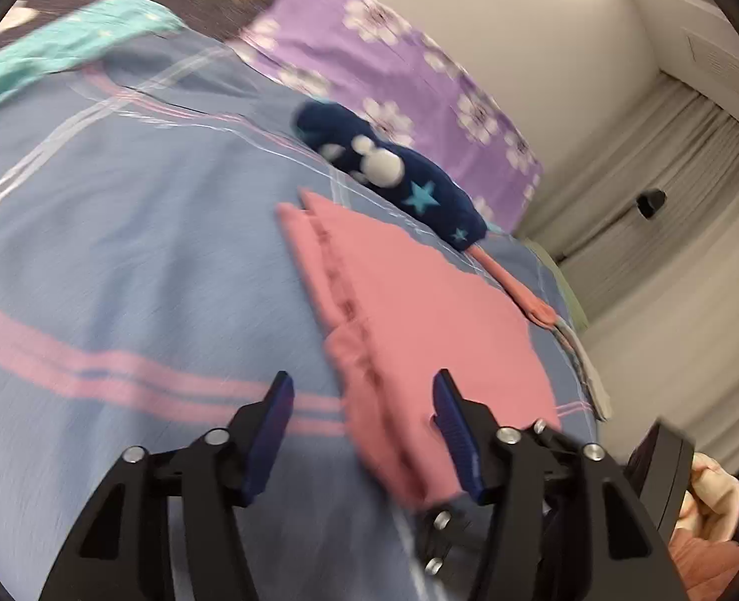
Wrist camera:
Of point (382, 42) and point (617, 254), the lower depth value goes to point (382, 42).
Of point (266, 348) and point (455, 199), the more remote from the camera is point (455, 199).
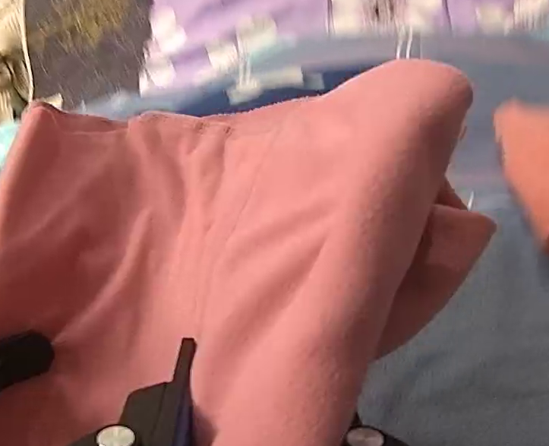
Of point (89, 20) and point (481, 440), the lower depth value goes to point (481, 440).
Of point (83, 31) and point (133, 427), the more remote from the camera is point (83, 31).
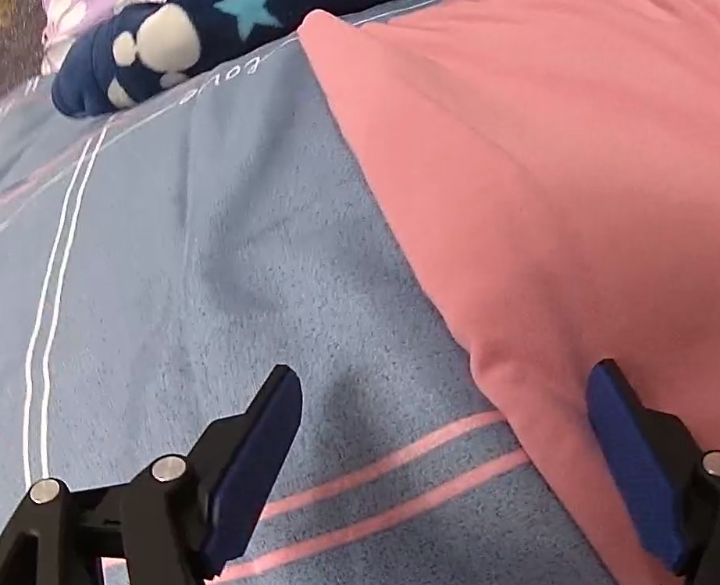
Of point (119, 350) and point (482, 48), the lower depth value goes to point (119, 350).
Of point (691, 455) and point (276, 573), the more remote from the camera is point (276, 573).
